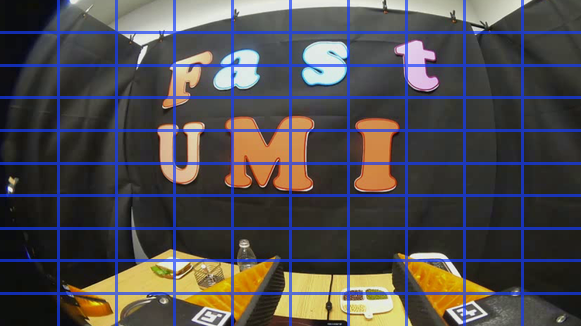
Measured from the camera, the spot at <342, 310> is forty-eight centimetres away.
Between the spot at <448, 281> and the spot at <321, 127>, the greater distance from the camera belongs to the spot at <321, 127>.
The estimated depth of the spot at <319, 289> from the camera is sixty-two centimetres.
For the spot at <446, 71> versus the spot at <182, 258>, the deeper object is the spot at <182, 258>.
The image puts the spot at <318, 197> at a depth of eighty-one centimetres.
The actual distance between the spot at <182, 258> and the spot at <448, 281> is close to one hundred centimetres.
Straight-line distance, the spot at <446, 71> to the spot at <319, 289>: one hundred seven centimetres.
